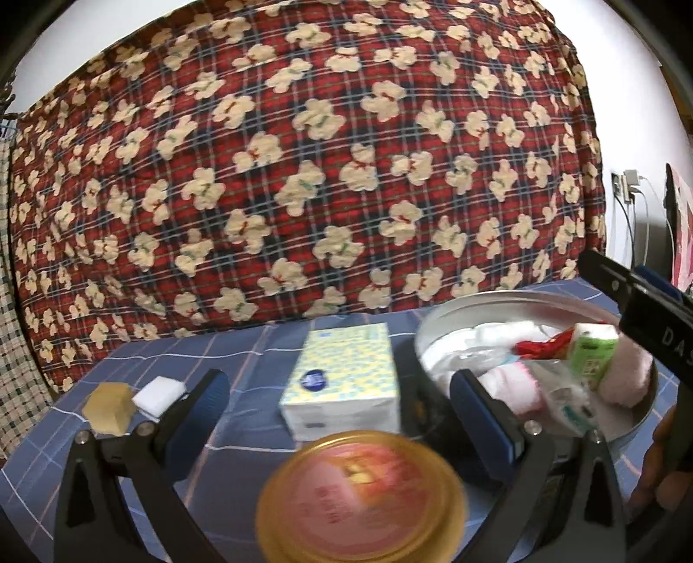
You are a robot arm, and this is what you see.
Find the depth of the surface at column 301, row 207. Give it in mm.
Roughly 384 millimetres from the viewpoint.

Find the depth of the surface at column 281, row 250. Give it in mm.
Roughly 408 millimetres from the viewpoint.

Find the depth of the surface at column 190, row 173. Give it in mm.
Roughly 346 millimetres from the viewpoint.

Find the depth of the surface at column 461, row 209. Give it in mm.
Roughly 422 millimetres from the viewpoint.

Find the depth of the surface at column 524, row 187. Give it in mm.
Roughly 407 millimetres from the viewpoint.

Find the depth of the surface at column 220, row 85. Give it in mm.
Roughly 314 millimetres from the viewpoint.

